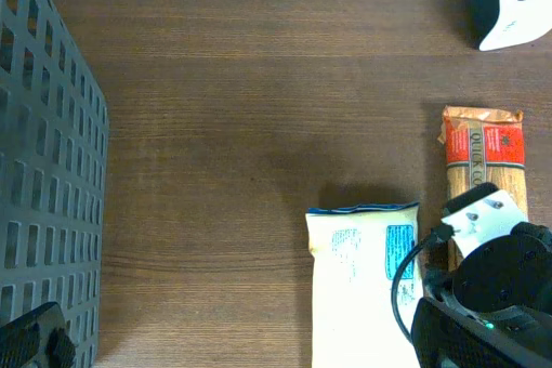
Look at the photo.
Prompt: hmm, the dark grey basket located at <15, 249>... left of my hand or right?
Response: Left

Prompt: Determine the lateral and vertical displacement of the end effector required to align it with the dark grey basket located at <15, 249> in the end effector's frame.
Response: Left 14.0cm / down 5.2cm

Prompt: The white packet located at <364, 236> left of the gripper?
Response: No

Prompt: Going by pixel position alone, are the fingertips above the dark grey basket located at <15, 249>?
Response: No

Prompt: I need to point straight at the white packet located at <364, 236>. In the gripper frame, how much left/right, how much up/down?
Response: Right 13.2cm / down 13.6cm

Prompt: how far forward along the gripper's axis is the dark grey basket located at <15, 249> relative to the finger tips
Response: 10.8cm

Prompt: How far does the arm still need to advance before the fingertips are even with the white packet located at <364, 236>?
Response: 25.4cm

